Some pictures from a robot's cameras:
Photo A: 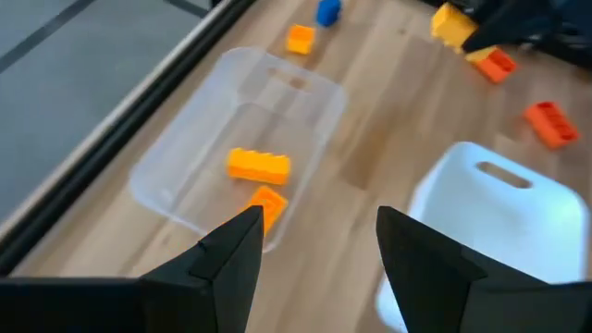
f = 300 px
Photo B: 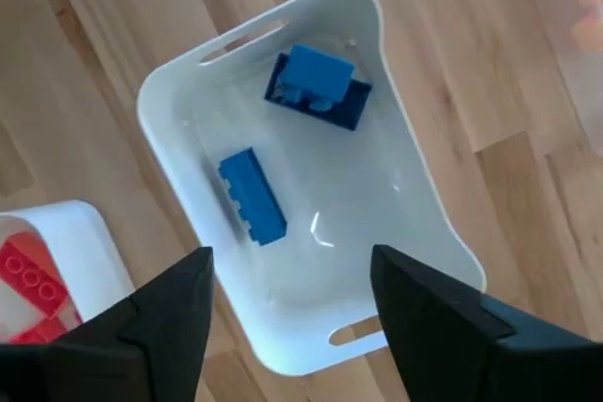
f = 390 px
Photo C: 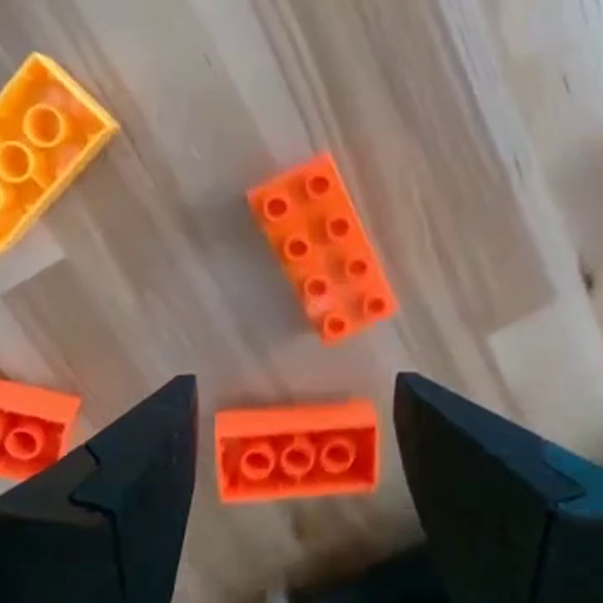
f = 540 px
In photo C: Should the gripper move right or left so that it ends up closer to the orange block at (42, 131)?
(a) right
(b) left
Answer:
b
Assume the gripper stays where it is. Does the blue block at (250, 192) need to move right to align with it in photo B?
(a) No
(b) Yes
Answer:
b
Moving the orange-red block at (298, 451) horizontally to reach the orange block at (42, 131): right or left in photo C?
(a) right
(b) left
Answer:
b
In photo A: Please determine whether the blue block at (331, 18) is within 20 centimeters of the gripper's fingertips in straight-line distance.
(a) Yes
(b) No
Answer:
b
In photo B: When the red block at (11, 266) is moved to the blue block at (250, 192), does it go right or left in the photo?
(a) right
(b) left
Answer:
a
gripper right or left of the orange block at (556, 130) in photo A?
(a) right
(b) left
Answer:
b
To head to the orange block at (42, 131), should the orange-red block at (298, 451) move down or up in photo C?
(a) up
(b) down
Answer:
a
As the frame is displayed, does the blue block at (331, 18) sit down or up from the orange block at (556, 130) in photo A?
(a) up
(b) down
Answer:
a
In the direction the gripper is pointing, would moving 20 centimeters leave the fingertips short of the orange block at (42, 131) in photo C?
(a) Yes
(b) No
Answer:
b
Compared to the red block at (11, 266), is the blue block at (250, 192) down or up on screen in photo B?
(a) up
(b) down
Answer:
a
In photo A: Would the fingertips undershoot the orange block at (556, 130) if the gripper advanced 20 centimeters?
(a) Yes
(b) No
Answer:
a
